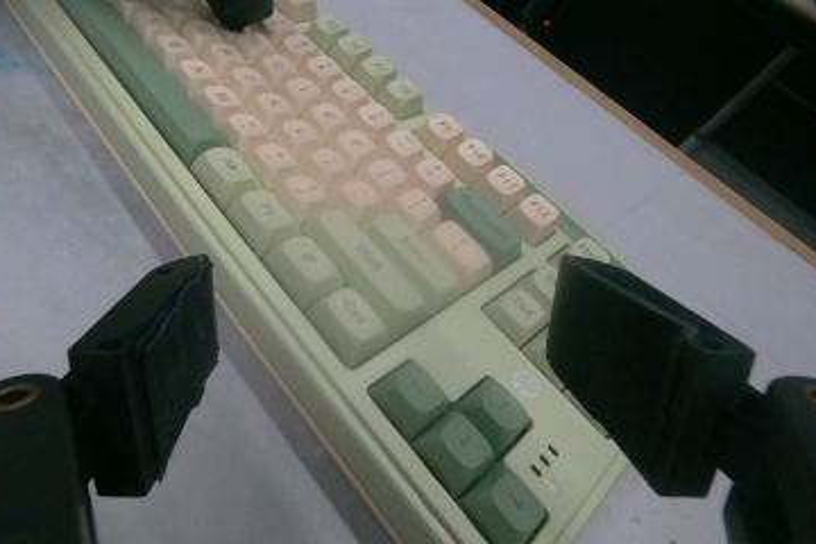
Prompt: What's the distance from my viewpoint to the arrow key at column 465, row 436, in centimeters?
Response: 13.6

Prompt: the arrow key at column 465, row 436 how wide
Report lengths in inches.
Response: 0.6

